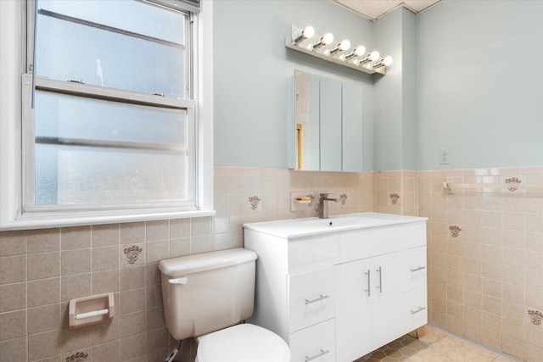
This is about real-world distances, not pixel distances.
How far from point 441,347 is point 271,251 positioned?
1379 mm

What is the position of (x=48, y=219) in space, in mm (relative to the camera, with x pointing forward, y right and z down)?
(1193, -922, 162)

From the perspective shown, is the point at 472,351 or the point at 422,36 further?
the point at 422,36

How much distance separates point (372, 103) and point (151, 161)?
5.66ft

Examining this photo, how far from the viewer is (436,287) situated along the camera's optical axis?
211 cm

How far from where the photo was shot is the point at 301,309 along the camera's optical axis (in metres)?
1.34

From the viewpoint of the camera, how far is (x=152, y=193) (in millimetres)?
1484

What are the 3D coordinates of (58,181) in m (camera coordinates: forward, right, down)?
(1.28, -0.94, 0.00)

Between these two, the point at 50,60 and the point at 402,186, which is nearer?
the point at 50,60

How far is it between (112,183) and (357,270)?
1327mm

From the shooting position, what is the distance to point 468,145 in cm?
191

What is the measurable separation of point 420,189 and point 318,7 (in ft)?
4.97

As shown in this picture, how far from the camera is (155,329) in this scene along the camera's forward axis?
4.56 feet

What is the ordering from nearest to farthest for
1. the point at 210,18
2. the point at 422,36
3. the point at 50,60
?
the point at 50,60 < the point at 210,18 < the point at 422,36

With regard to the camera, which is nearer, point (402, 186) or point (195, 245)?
point (195, 245)

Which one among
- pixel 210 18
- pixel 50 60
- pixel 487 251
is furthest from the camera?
pixel 487 251

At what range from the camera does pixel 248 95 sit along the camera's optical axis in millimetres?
1686

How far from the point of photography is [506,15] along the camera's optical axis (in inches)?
68.4

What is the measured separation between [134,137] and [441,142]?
2.00m

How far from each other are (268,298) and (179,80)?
4.06ft

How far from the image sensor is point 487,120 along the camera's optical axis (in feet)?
5.98

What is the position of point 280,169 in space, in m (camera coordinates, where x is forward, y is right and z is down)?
(1.81, 0.06, -0.07)

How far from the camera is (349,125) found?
2062mm
